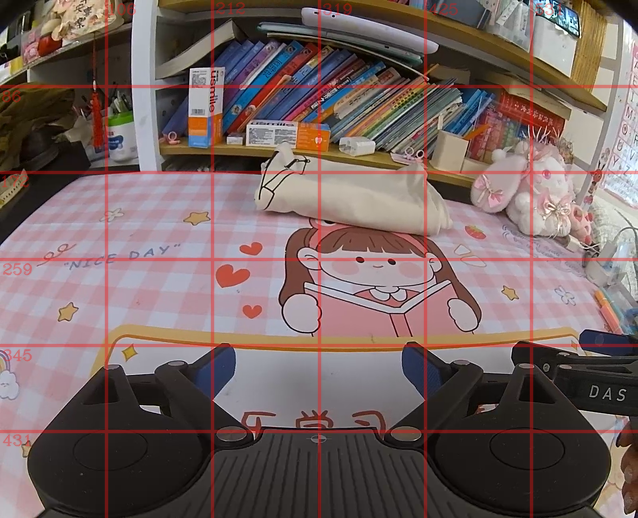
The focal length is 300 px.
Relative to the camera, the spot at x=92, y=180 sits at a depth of 43.2 cm.
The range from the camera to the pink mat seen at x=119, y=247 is 29.1 cm.
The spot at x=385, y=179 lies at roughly 43.0 cm from the camera.
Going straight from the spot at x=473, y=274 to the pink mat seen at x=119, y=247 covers 42.4 cm.
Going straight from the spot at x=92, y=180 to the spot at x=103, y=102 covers 28.6 cm.
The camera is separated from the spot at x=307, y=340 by 23.2 cm.
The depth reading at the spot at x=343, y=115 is 50.6 cm.
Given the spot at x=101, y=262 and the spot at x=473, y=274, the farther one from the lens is the spot at x=473, y=274.
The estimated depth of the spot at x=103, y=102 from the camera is 50.8 cm.
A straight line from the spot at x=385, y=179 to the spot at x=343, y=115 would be 18.2 cm long.
